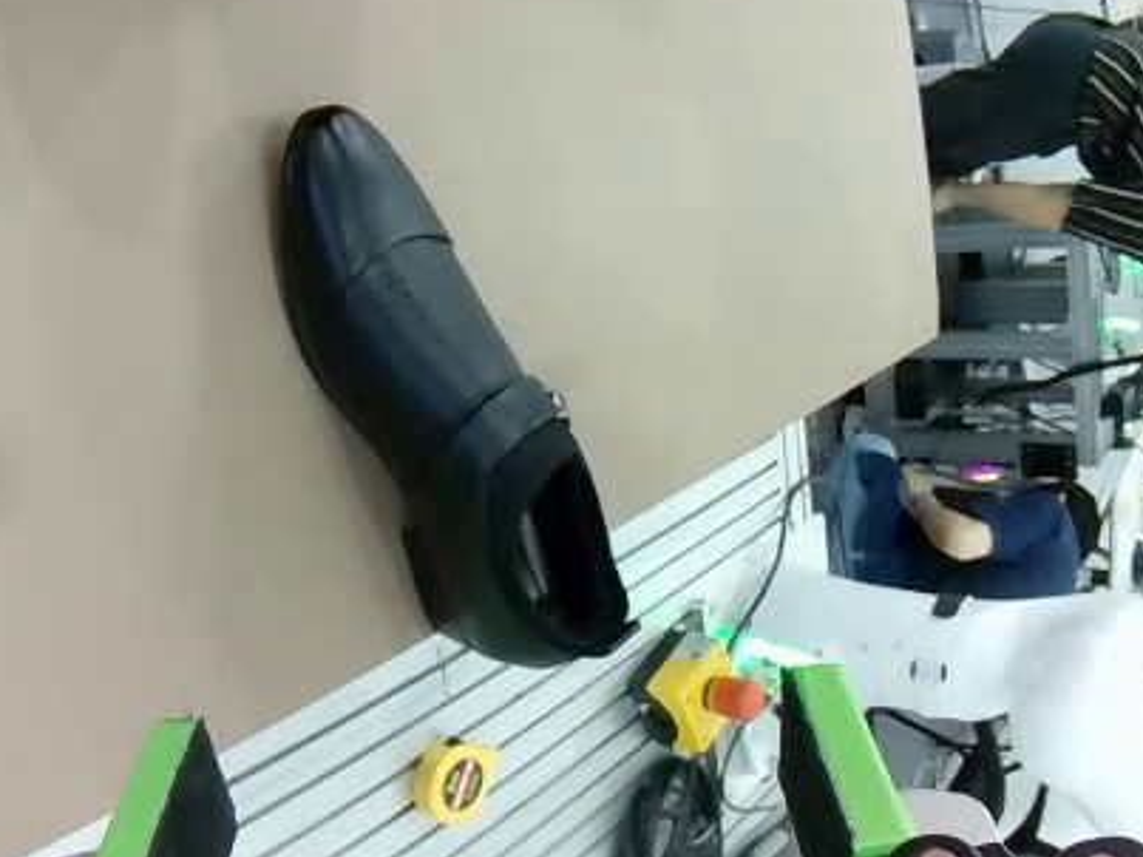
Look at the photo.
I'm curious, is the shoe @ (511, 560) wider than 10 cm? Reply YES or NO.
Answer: NO
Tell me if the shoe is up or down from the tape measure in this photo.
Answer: up
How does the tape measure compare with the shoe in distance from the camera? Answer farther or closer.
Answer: farther
